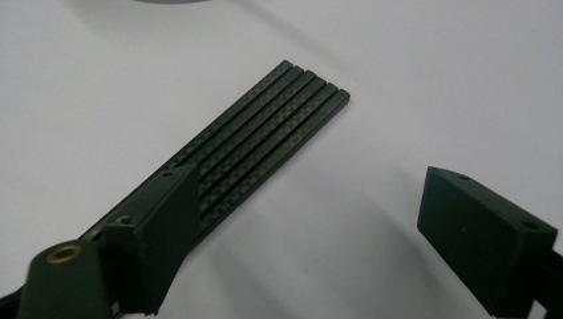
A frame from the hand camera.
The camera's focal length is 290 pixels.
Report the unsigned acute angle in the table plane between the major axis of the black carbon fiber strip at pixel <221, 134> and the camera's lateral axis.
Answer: 46°
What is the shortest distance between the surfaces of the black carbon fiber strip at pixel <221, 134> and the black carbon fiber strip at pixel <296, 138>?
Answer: 1.9 cm
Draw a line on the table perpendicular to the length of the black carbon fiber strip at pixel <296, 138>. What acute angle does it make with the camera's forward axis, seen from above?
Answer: 47°
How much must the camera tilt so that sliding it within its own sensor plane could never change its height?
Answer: 28°
